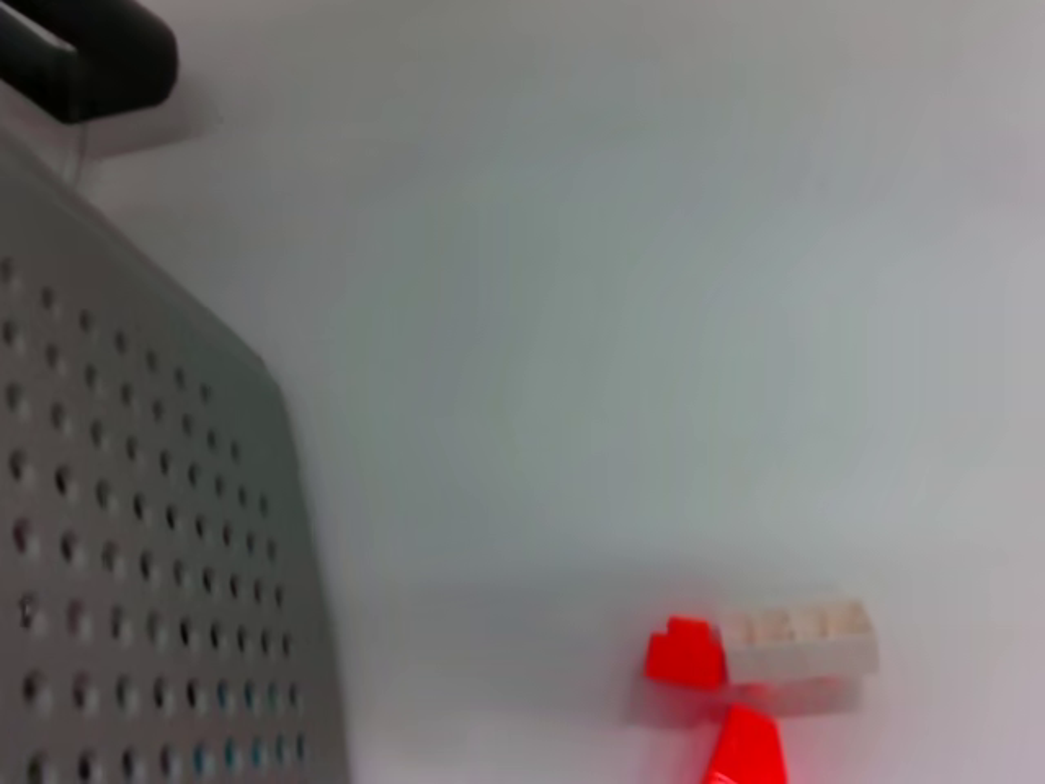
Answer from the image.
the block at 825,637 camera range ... 21 cm
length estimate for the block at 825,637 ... 3 cm
